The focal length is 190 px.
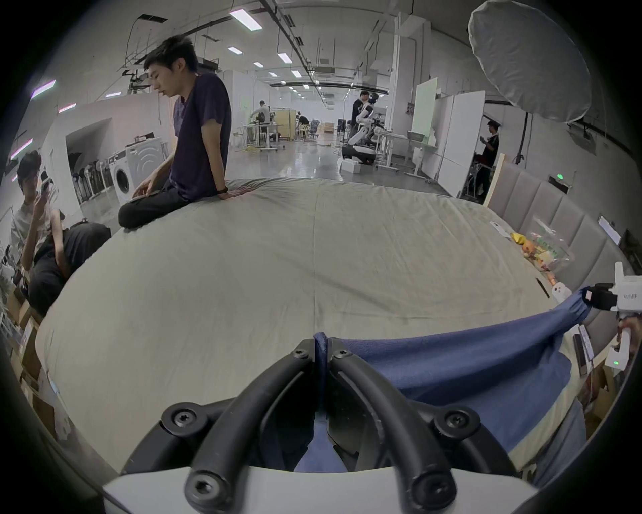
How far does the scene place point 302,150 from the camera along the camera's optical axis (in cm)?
439.5

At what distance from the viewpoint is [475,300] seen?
0.340 m

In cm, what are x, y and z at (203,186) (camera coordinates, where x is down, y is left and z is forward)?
(-29.8, 49.7, 66.9)

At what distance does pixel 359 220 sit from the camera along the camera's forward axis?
57.8cm

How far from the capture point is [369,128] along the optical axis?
124.46 inches

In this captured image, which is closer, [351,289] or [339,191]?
[351,289]

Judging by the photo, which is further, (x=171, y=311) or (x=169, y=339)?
(x=171, y=311)

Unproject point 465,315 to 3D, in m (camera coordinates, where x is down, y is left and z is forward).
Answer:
(0.120, -0.300, 0.310)

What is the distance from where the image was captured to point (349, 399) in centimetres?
6.5

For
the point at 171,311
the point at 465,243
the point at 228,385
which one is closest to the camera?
the point at 228,385

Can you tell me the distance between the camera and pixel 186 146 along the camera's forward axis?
528 millimetres

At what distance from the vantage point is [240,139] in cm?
502.3

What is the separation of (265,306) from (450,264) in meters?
0.461

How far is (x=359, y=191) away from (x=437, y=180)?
3087 millimetres

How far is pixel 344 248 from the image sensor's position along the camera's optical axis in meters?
0.456

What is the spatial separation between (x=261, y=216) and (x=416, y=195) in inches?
29.03

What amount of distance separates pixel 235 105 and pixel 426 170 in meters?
5.994

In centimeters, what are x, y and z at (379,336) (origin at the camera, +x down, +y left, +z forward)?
(12.6, -9.3, 28.1)

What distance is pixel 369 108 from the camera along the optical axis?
9.494 ft

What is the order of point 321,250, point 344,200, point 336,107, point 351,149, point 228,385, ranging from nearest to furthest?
point 228,385
point 321,250
point 344,200
point 351,149
point 336,107

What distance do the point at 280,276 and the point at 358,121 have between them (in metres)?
4.038

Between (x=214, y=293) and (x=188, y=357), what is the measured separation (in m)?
0.134

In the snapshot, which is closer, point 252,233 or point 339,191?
point 252,233
